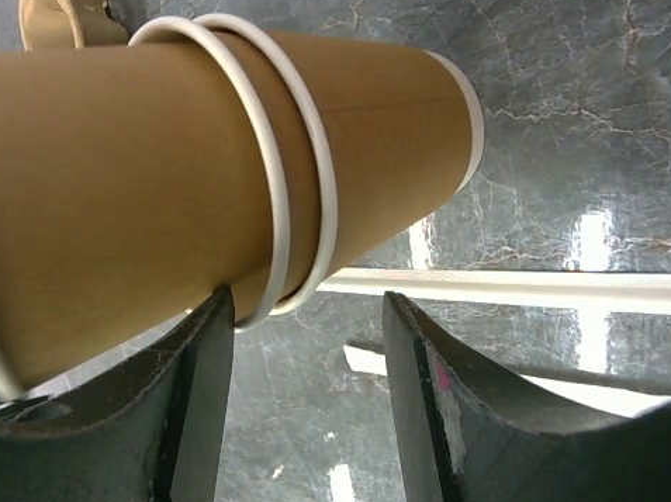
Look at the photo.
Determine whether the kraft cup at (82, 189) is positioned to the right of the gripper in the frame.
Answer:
no
